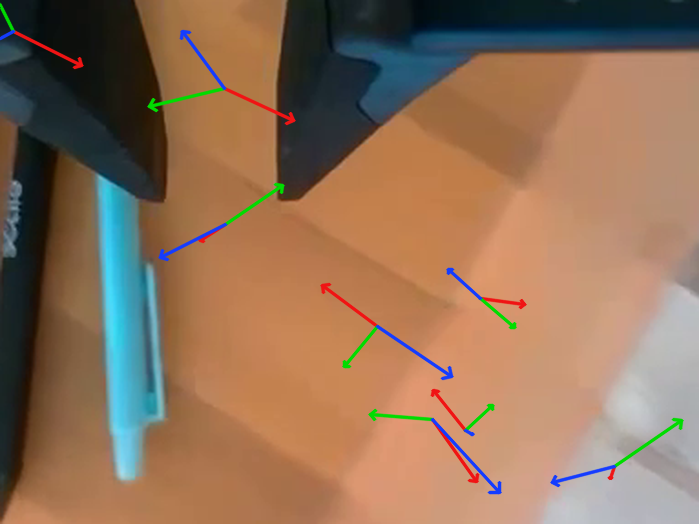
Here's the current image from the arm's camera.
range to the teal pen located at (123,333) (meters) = 0.137
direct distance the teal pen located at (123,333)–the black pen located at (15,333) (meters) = 0.026
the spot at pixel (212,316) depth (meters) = 0.145
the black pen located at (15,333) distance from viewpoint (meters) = 0.132
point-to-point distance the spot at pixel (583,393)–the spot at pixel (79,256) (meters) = 0.130
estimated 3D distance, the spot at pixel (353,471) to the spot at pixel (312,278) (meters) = 0.049
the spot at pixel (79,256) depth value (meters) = 0.142
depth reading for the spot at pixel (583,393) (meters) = 0.155
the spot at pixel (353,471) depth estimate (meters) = 0.146
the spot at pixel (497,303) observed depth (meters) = 0.154
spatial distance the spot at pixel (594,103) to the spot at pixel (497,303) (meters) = 0.057
